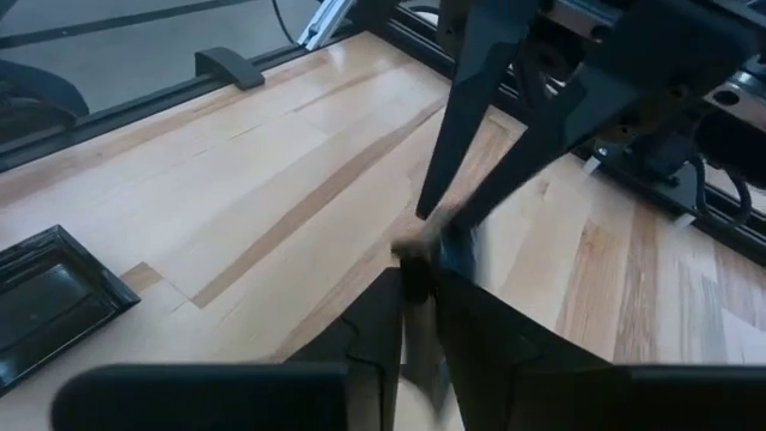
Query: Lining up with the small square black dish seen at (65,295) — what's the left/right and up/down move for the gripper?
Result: Left: 16.4 centimeters; down: 4.3 centimeters.
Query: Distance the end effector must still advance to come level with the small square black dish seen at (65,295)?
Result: 6.3 centimeters.
